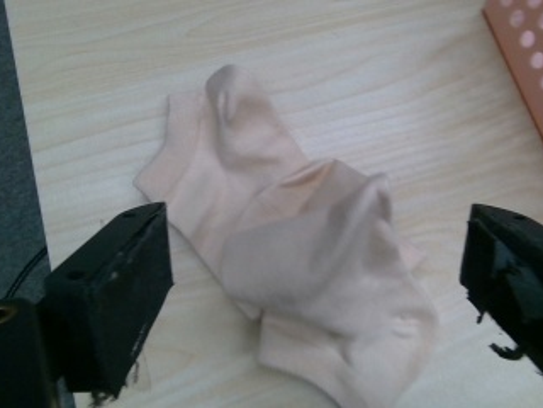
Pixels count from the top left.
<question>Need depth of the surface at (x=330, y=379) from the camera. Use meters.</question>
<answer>0.191 meters</answer>
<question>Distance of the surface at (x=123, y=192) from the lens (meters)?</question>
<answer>0.209 meters</answer>
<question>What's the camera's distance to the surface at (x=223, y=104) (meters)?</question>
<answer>0.219 meters</answer>
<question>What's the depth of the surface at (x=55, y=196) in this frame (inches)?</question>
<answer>8.2 inches</answer>
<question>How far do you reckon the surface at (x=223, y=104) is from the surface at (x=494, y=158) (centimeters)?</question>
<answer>16.9 centimeters</answer>
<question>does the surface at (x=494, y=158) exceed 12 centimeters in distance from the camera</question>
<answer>yes</answer>
